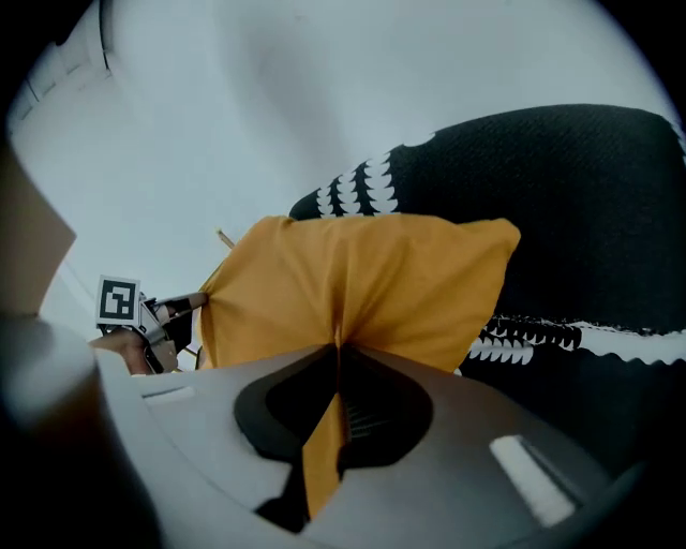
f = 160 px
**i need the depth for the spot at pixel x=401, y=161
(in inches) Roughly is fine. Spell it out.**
seven inches

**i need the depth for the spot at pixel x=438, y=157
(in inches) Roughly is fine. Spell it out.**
six inches

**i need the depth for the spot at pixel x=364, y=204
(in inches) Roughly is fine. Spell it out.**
ten inches

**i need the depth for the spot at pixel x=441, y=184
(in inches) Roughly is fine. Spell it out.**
six inches

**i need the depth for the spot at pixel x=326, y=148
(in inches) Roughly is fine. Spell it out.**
ten inches

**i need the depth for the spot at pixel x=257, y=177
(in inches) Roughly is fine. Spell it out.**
seventeen inches

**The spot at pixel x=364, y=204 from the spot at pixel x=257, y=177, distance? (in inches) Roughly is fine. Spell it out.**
sixteen inches

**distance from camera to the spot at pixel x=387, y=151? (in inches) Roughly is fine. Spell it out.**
nine inches

